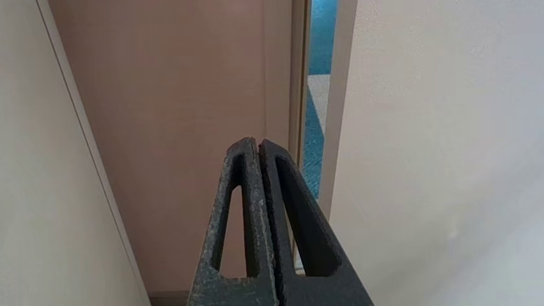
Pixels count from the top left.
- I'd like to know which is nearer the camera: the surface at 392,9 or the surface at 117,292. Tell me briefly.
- It's the surface at 392,9.
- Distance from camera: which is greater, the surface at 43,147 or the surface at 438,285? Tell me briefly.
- The surface at 438,285 is further away.
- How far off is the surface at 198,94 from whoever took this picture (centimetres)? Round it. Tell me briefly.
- 63 cm or so.
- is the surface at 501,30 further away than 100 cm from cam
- no
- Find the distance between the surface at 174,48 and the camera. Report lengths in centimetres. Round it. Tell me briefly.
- About 58 cm from the camera.
